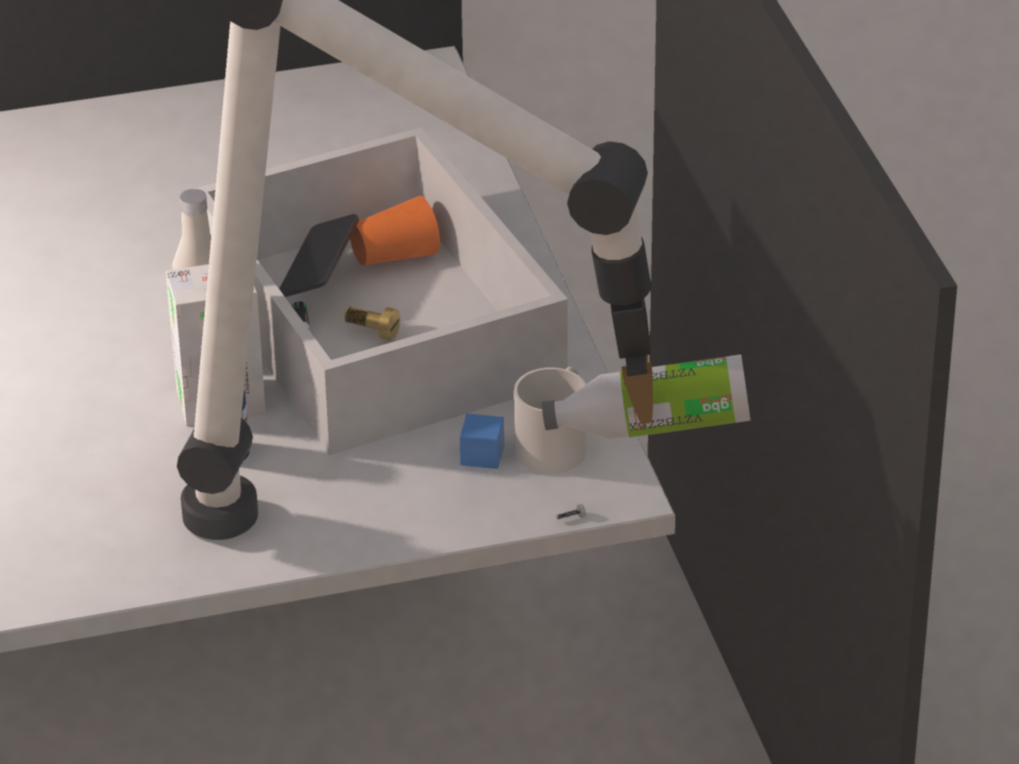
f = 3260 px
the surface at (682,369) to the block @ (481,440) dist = 0.39 metres.
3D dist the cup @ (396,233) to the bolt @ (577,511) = 0.51 metres.
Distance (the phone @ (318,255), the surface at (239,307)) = 0.51 metres.
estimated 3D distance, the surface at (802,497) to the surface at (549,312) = 0.58 metres.
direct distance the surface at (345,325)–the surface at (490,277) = 0.18 metres.
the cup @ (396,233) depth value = 3.92 metres.
